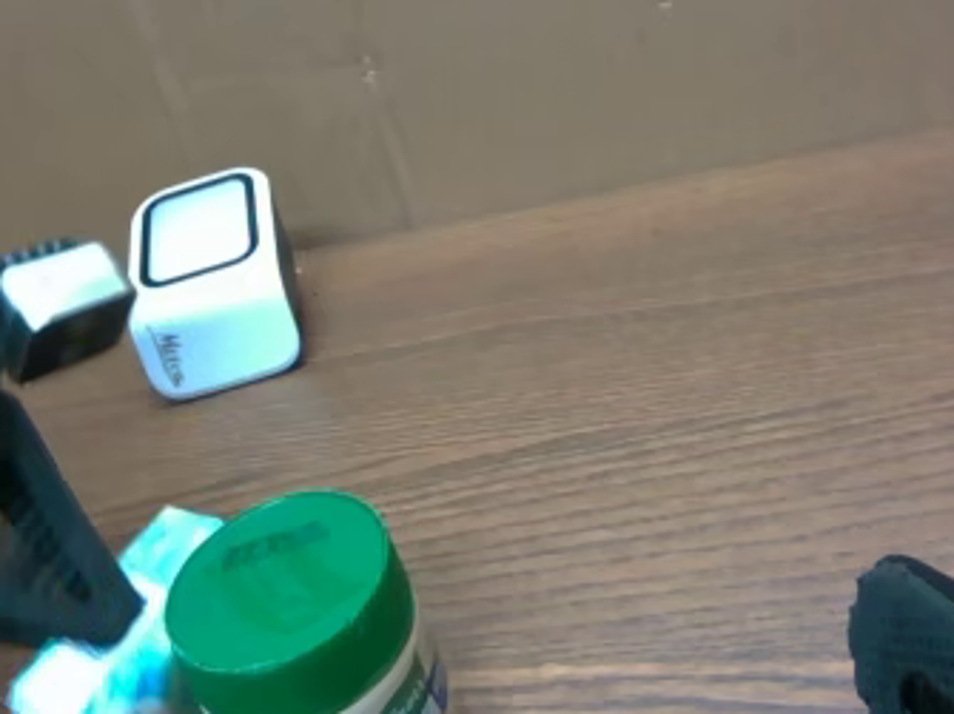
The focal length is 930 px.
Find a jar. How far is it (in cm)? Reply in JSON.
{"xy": [311, 664], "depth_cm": 22.6}
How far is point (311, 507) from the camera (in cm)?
27.8
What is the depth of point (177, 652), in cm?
23.9
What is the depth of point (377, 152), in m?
0.643
